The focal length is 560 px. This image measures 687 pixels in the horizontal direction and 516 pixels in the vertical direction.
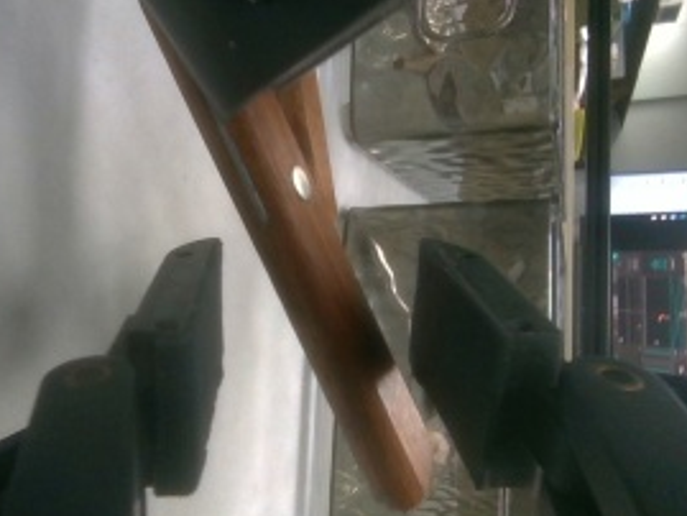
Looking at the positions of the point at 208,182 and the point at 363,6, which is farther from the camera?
the point at 208,182

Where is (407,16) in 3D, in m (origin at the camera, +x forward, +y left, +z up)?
(0.213, -0.023, 0.092)

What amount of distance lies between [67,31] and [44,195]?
3.0 cm

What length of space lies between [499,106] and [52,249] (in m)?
0.16

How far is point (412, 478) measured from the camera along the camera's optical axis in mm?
100

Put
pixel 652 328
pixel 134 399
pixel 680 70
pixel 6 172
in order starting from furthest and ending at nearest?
pixel 680 70, pixel 652 328, pixel 6 172, pixel 134 399

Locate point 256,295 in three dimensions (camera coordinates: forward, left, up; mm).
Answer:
(159, 25, -11)

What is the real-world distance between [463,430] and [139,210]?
0.07m

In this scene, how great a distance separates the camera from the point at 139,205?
11.2 centimetres

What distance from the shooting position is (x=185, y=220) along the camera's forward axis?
12.6cm

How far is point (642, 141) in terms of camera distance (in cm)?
388.0

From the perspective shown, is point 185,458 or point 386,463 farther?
point 386,463

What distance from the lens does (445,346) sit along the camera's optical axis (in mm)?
84

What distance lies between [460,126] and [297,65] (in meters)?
0.15

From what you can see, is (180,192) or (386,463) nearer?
(386,463)

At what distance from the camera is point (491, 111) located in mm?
202

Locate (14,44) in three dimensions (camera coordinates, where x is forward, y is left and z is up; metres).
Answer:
(0.082, 0.053, 0.035)

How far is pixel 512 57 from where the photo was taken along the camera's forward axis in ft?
0.65

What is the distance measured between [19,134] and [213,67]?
0.127 ft

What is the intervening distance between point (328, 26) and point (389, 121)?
155mm

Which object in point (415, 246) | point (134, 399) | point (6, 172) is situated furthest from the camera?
point (415, 246)

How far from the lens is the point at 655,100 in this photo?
3.86 meters

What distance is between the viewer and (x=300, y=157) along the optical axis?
90 mm
